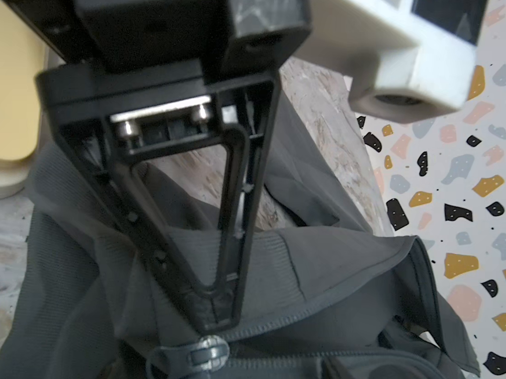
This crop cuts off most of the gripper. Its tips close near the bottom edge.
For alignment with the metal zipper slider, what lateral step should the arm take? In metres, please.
Left: 0.006 m.
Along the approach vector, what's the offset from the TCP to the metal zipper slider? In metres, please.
0.007 m.
